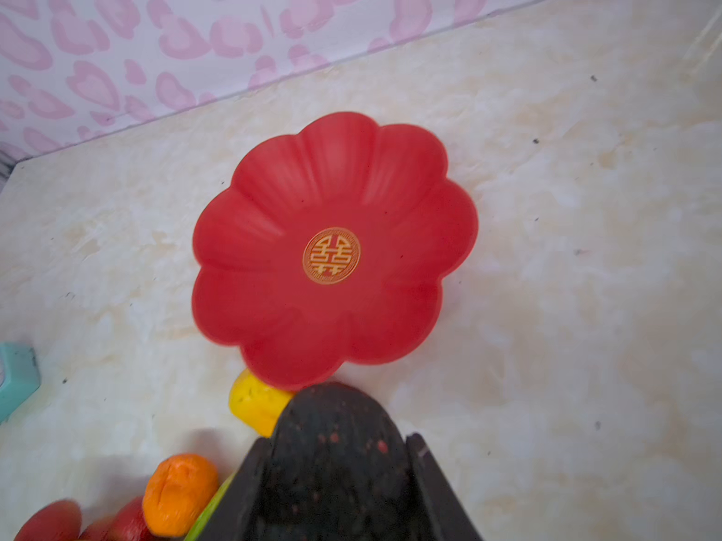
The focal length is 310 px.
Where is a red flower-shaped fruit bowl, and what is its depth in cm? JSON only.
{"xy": [332, 237], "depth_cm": 32.0}
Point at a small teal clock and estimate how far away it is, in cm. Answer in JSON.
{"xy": [2, 379], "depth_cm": 32.7}
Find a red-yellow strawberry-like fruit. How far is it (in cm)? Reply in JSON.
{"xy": [51, 527], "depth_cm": 22.1}
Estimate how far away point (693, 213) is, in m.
0.242
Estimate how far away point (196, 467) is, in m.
0.234
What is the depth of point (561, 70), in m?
0.333
